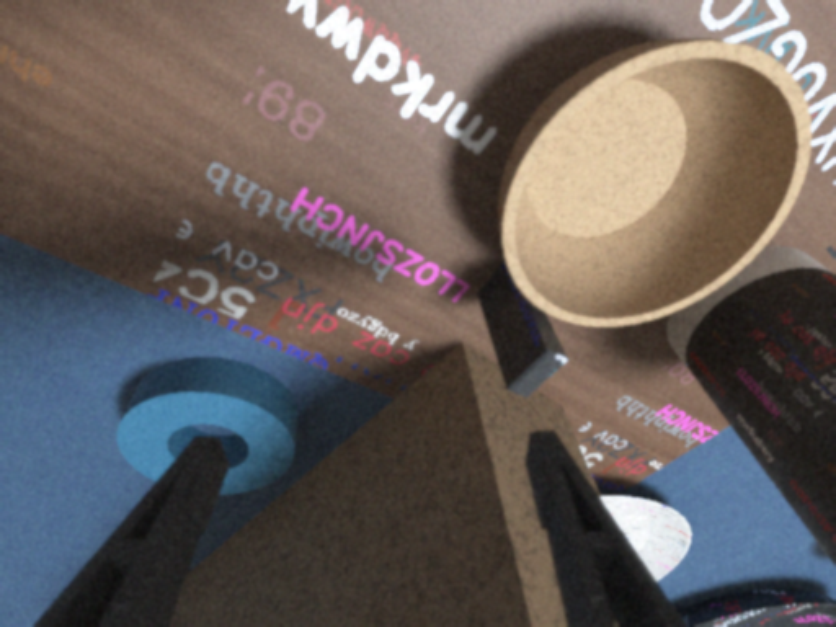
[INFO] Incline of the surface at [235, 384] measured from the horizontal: 90°
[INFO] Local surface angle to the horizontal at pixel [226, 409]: 0°
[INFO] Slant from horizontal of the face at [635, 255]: 63°
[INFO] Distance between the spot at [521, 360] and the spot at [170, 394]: 12.8 cm
